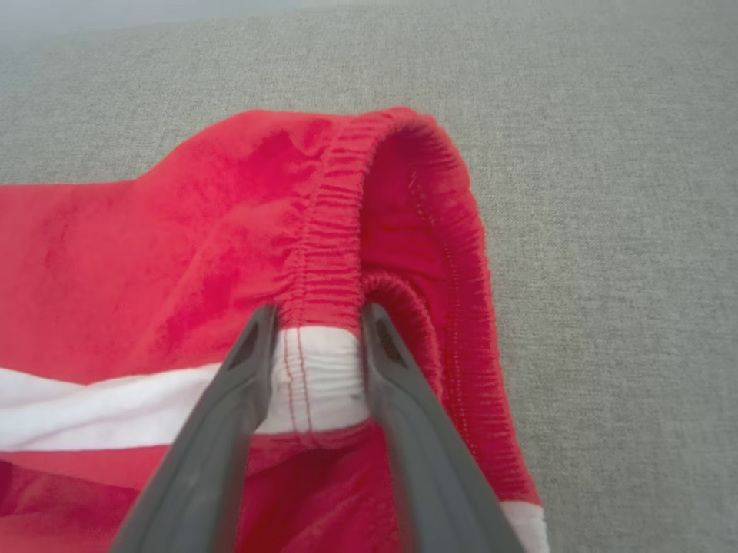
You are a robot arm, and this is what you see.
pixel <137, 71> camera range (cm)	18
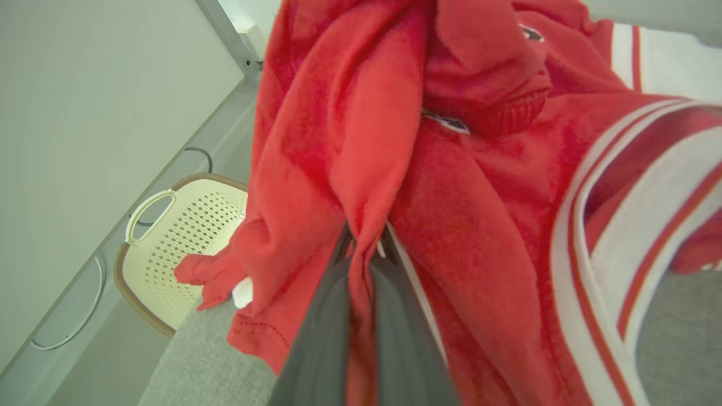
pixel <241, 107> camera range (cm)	84
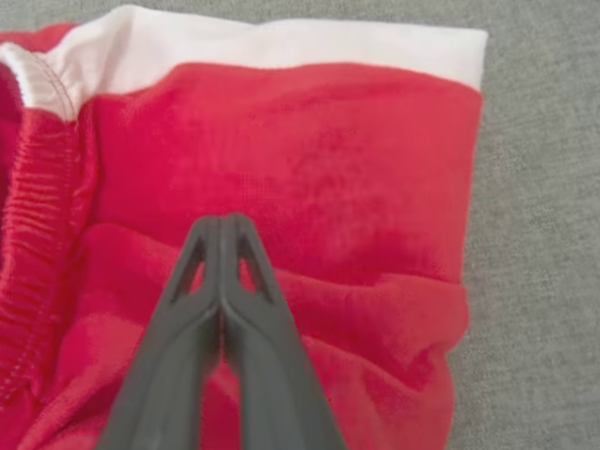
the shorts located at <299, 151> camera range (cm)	14
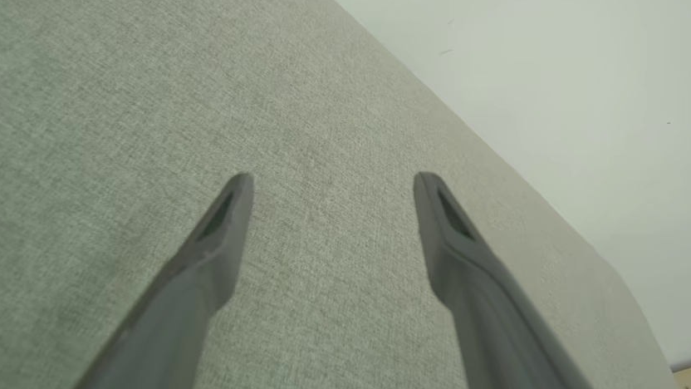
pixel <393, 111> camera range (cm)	30
